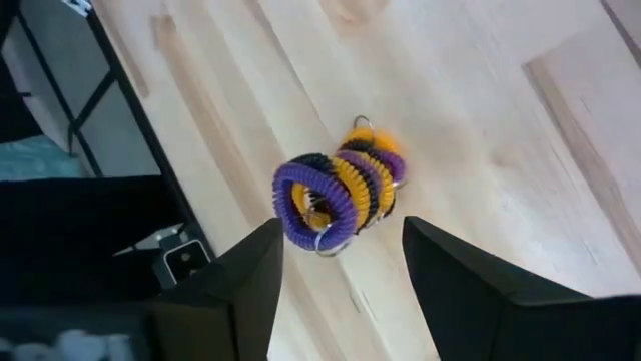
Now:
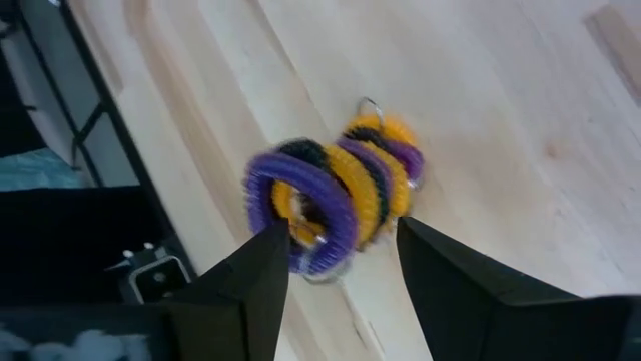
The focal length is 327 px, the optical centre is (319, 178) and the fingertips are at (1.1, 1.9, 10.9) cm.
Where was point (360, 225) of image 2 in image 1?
[358, 216]
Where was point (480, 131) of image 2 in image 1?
[447, 144]
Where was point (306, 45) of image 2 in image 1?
[313, 69]
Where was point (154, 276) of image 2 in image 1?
[182, 256]
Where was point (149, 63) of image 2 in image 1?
[174, 74]
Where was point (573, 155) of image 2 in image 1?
[514, 164]
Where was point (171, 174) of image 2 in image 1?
[192, 168]
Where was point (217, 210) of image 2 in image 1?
[234, 199]
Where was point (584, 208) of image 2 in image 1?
[521, 203]
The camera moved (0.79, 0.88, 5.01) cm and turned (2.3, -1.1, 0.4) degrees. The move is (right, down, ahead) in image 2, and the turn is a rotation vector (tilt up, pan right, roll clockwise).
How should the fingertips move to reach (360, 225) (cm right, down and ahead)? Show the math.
In image 1: (358, 216)
Lens distortion: small
With the camera's turn undone = (358, 216) rotated by (-2.3, 1.1, -0.4) degrees = (365, 229)
Parallax in x = 365 - 360 = 5 px, too small to triangulate
Depth by eye ≈ 12.0 cm
Right of the camera = (x - centre x) * depth / focal length = (360 - 319) * 12.0 / 327 = 1.5 cm
Down from the camera = (y - centre y) * depth / focal length = (225 - 178) * 12.0 / 327 = 1.7 cm
Offset = (right, down, depth) - fingertips = (1.5, 1.7, 12.0) - (1.1, 1.9, 10.9) = (0.4, -0.2, 1.1) cm
Between the fingers? maybe
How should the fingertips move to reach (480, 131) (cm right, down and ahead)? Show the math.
In image 1: (447, 144)
Lens distortion: small
With the camera's turn undone = (447, 144) rotated by (-2.3, 1.1, -0.4) degrees = (454, 156)
Parallax in x = 454 - 480 = -26 px
Pixels from centre = 454 - 319 = 135 px
Depth = (focal length * move right - pixels from centre * move ahead) / parallax = (327 * 0.79 - 135 * 5.01) / (-26) = (258.33 - 676.35) / (-26) = -418.02 / (-26) = 16.1 cm
Right of the camera = (x - centre x) * depth / focal length = (480 - 319) * 16.1 / 327 = 7.9 cm
Down from the camera = (y - centre y) * depth / focal length = (131 - 178) * 16.1 / 327 = -2.3 cm
Offset = (right, down, depth) - fingertips = (7.9, -2.3, 16.1) - (1.1, 1.9, 10.9) = (6.8, -4.2, 5.2) cm
Between the fingers? no
